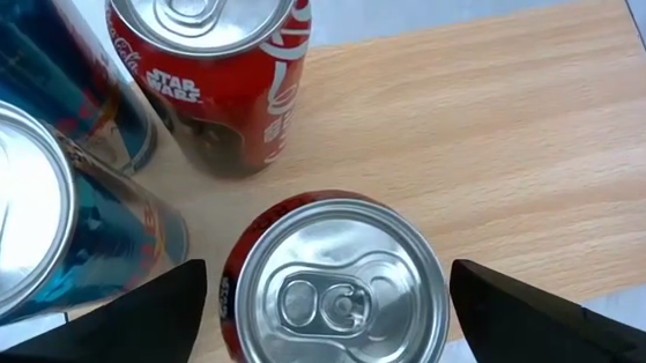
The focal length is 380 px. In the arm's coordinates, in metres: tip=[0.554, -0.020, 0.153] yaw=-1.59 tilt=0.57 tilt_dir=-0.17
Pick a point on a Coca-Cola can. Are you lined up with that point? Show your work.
Coca-Cola can: at (221, 78)
Where the gripper would land: (325, 274)
Offset right in the image ≈ -0.031 m
Offset up in the image ≈ 0.055 m
Image right, in the arm's axes = (cos(yaw), sin(yaw)) = (cos(-1.59), sin(-1.59)) = (-0.019, -1.000)
Image up, in the arm's axes = (-sin(yaw), cos(yaw)) = (1.000, -0.019)
Move = offset right * image right + offset up * image up = -0.031 * (-0.019, -1.000) + 0.055 * (1.000, -0.019) = (0.056, 0.030) m
New position = tip + move = (0.554, -0.020) + (0.056, 0.030) = (0.610, 0.010) m
Length of the move = sqrt(0.056^2 + 0.030^2) = 0.064 m
Lined up (within 0.02 m)? 0.064 >= 0.02, so no
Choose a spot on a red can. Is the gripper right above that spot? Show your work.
Red can: at (335, 301)
Where the gripper would land: (325, 274)
Offset right in the image ≈ 0.000 m
Offset up in the image ≈ -0.007 m
Image right, in the arm's axes = (cos(yaw), sin(yaw)) = (cos(-1.59), sin(-1.59)) = (-0.019, -1.000)
Image up, in the arm's axes = (-sin(yaw), cos(yaw)) = (1.000, -0.019)
Move = offset right * image right + offset up * image up = 0.000 * (-0.019, -1.000) + (-0.007) * (1.000, -0.019) = (-0.007, 0.000) m
New position = tip + move = (0.554, -0.020) + (-0.007, 0.000) = (0.547, -0.020) m
Length of the move = sqrt((-0.007)^2 + 0.000^2) = 0.007 m
Lined up (within 0.02 m)? 0.007 < 0.02, so yes
